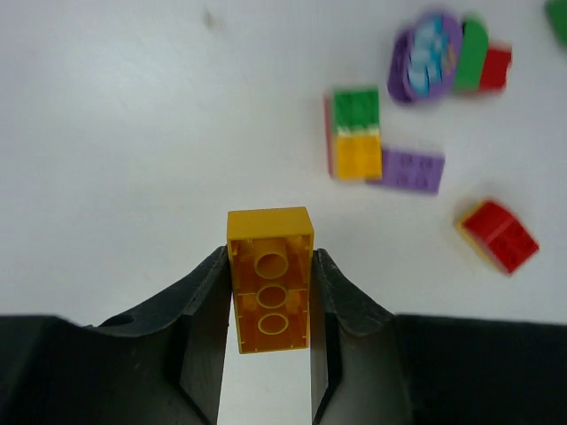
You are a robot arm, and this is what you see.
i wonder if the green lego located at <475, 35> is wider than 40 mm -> No.
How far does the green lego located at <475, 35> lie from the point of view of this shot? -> 241 mm.
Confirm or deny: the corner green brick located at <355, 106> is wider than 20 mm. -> Yes.
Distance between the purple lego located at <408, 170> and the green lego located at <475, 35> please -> 103 mm.
